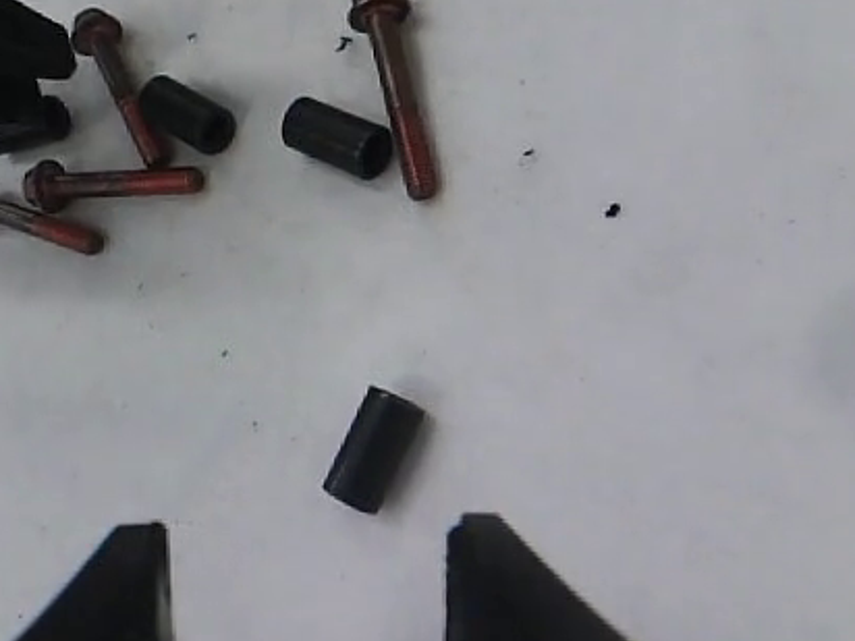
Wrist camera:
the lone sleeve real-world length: 4 cm
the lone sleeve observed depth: 29 cm
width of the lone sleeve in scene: 2 cm
